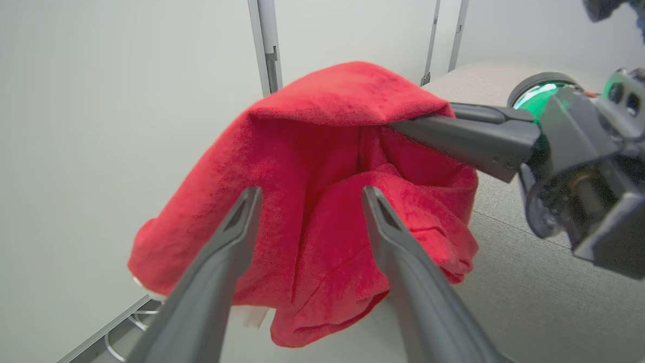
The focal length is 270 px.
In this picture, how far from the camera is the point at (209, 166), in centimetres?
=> Approx. 10.1 cm
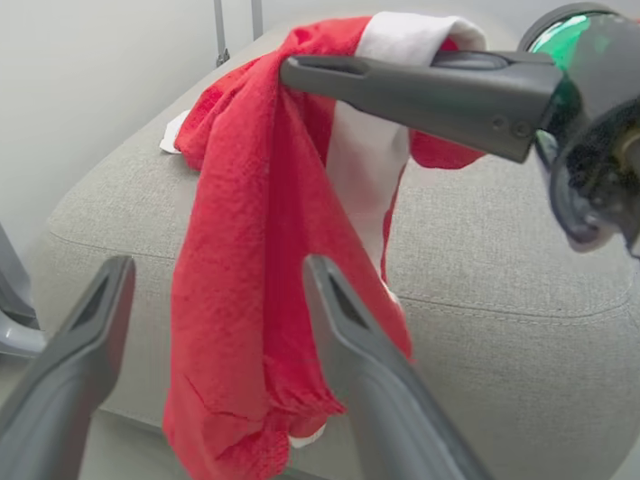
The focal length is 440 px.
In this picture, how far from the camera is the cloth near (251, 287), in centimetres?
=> Approx. 15.2 cm
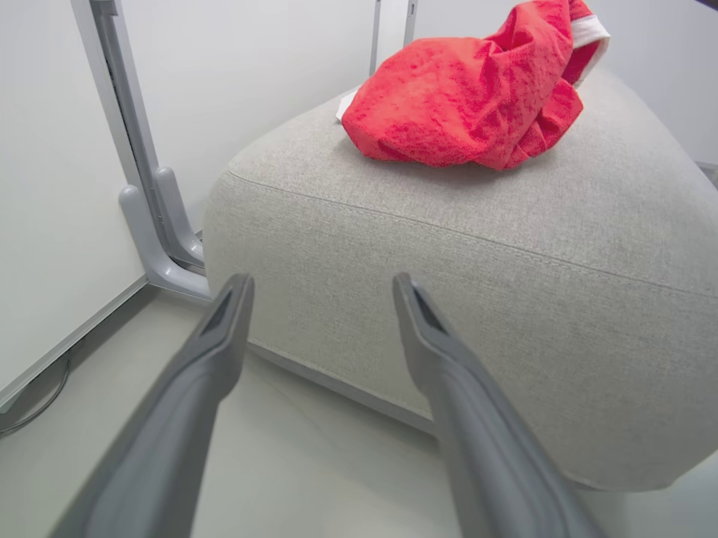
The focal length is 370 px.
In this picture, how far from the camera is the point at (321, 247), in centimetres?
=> Approx. 34.9 cm
